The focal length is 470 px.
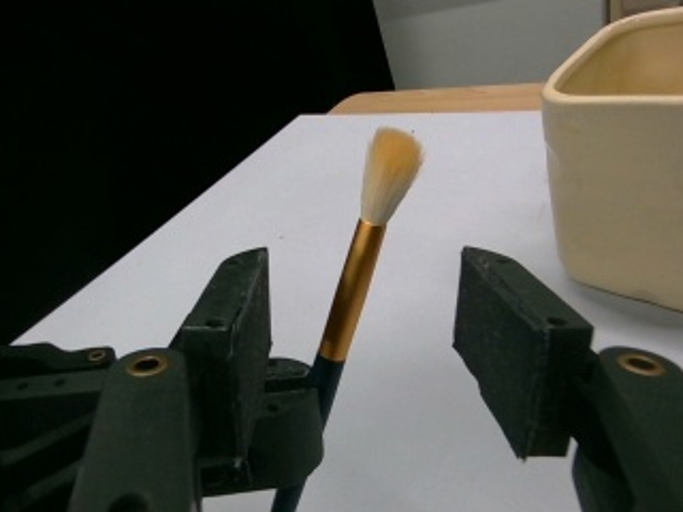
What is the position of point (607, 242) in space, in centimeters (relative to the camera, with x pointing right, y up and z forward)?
(11.9, 0.6, 21.2)

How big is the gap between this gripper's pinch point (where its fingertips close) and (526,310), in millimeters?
43

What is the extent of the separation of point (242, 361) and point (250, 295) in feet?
0.045

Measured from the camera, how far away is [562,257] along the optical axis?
24.2cm

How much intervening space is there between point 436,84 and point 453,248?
1526 mm

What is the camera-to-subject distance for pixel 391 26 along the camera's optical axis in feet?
5.377

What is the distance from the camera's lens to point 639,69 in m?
0.227

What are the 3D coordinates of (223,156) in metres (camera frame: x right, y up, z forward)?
(-0.374, 0.312, 1.445)

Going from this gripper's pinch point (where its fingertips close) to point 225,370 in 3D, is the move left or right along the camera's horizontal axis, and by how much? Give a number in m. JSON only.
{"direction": "left", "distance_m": 0.023}

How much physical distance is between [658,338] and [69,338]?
1.381ft

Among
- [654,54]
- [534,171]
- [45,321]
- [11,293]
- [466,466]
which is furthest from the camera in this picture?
[11,293]

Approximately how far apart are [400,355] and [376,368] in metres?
0.015

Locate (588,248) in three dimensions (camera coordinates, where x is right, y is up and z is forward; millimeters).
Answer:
(116, 4, 223)

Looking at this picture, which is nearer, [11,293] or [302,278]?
[302,278]

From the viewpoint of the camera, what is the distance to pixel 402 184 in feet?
0.336

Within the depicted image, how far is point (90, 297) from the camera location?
43.7 cm

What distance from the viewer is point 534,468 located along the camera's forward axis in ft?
0.617

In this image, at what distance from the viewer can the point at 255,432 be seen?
0.346ft

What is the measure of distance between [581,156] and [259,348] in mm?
162

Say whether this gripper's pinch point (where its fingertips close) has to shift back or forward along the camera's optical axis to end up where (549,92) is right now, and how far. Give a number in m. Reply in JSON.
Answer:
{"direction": "forward", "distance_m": 0.079}

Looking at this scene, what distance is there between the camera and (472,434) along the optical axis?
0.682ft

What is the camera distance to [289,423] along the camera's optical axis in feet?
0.350

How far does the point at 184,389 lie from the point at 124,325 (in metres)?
0.354

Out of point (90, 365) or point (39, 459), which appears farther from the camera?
point (90, 365)

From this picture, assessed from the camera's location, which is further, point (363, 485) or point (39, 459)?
point (363, 485)

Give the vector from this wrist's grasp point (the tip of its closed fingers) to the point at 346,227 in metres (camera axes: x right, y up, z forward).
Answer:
(-0.001, 0.029, 0.260)

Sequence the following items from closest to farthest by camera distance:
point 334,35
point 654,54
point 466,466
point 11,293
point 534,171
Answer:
point 466,466 < point 654,54 < point 534,171 < point 11,293 < point 334,35
